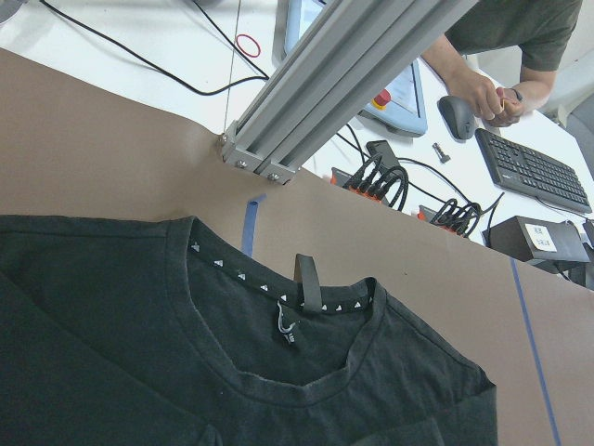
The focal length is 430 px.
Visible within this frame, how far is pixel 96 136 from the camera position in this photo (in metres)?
0.319

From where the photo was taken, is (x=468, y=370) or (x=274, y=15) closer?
(x=468, y=370)

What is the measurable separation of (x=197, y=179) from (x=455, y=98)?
731mm

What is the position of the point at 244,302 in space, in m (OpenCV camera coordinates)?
(-0.040, 0.058, 0.324)

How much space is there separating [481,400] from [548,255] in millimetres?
438

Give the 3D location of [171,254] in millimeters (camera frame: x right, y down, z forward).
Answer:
(-88, 20, 302)

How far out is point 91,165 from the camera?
0.306 meters

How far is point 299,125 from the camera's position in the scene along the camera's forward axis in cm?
33.4

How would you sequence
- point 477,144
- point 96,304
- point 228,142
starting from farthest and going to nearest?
1. point 477,144
2. point 228,142
3. point 96,304

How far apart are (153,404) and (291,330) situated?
111 millimetres

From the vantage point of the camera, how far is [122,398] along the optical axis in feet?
0.822

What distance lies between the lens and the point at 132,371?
25.9cm

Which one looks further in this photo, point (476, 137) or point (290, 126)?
point (476, 137)

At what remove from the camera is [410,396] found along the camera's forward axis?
37.9cm

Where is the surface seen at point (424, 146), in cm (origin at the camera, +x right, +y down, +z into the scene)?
(23.7, -14.8, 80.6)

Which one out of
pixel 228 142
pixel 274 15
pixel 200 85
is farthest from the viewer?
pixel 274 15

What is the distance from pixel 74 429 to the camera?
23.1 cm

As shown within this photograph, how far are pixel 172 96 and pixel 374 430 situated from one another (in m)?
0.421

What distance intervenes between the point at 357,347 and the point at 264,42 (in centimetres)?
50.3

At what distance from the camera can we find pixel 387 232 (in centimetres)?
46.3

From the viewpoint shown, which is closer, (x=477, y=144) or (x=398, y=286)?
(x=398, y=286)

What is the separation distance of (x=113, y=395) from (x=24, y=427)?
0.045 meters

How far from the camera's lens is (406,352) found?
15.66 inches
